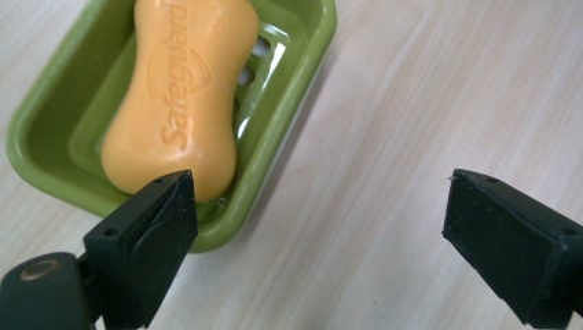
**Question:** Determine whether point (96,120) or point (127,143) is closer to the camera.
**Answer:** point (127,143)

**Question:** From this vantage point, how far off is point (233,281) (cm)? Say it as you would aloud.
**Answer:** fourteen centimetres

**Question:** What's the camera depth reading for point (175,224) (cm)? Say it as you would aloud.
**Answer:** eight centimetres

